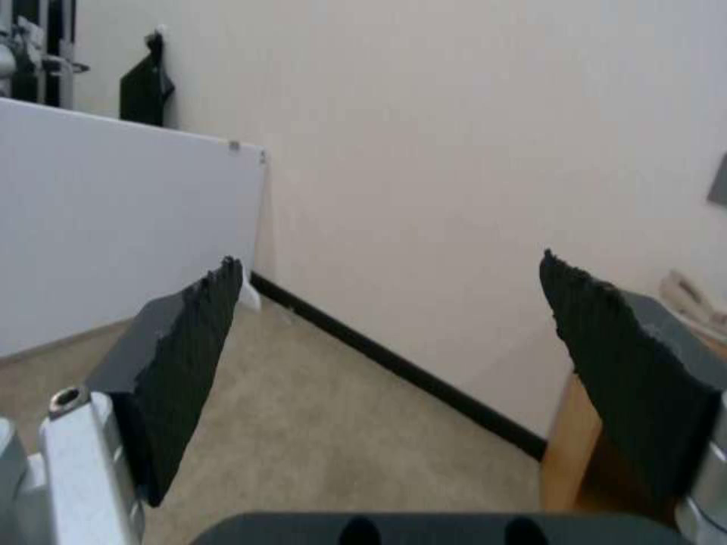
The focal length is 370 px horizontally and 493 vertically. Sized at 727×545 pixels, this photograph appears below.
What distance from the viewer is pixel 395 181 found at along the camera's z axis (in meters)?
1.143

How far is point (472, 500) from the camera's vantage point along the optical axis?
86.7 centimetres

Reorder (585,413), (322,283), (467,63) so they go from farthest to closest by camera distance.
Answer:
(322,283), (467,63), (585,413)

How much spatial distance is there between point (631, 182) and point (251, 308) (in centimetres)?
115.3

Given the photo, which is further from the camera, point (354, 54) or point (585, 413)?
point (354, 54)

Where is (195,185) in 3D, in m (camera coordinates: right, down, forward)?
(-0.501, -0.193, 1.092)

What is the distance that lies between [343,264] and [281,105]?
471mm

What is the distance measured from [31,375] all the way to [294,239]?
2.501 feet

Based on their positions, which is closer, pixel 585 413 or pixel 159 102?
pixel 585 413

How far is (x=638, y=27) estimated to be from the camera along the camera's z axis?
2.738ft

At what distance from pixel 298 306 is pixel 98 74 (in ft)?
4.433

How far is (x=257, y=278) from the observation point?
1.438 m

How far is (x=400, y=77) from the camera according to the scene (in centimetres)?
109.3

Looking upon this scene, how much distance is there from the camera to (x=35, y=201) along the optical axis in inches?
29.43

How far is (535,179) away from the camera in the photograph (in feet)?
3.190

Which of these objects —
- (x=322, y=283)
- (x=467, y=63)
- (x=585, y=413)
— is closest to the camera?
(x=585, y=413)

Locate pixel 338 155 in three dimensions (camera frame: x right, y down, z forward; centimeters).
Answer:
(-8.5, -28.7, 121.6)

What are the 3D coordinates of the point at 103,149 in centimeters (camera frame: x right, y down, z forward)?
(-59.4, -20.9, 83.7)

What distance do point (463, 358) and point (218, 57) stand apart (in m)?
1.202

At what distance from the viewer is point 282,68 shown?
4.166 ft

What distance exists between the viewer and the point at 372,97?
3.736 feet

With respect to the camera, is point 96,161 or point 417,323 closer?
point 96,161

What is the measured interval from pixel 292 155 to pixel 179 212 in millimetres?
407
